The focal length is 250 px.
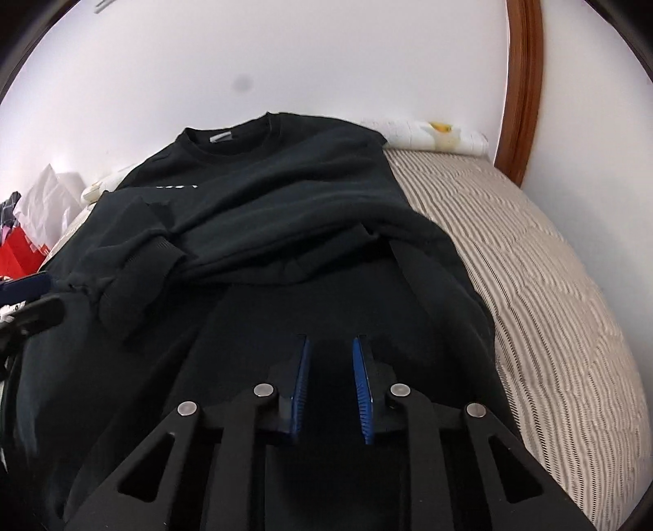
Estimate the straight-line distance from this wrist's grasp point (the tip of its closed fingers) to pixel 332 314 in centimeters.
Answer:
2.4

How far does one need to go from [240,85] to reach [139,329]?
400 millimetres

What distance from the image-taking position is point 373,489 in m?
0.081

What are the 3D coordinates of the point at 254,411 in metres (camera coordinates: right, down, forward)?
(-0.024, 0.040, 0.066)

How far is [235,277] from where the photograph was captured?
0.534 feet

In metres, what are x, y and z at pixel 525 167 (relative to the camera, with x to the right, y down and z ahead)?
(0.393, -0.228, 0.366)

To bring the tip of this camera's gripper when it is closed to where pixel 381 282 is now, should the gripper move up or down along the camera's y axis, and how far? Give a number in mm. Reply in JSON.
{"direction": "up", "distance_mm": 34}

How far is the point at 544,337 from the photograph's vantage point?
136mm

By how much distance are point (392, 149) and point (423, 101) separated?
0.122 m

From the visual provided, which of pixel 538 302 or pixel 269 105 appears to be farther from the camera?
pixel 269 105

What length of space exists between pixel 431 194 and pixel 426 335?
7.79 inches

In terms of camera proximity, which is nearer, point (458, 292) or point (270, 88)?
point (458, 292)

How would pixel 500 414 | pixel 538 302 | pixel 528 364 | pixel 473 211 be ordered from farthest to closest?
pixel 473 211
pixel 538 302
pixel 528 364
pixel 500 414

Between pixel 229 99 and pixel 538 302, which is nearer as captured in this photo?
pixel 538 302

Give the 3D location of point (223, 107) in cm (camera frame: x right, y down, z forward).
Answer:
(-19.0, -29.7, 33.2)

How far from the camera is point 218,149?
330 mm

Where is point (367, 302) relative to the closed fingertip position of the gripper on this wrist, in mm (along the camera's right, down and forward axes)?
(20, -22, 23)

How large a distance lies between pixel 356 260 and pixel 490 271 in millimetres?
118

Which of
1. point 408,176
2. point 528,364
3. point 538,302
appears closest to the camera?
point 528,364

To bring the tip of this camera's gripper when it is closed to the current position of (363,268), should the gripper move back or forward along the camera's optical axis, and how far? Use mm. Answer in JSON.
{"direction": "forward", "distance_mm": 40}

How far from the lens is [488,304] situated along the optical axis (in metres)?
0.161

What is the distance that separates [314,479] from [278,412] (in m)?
0.049

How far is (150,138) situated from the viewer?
1.119 feet

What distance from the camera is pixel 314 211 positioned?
0.156m

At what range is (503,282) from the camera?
0.573 feet

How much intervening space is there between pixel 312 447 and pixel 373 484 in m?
0.034

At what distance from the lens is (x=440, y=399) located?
0.107 meters
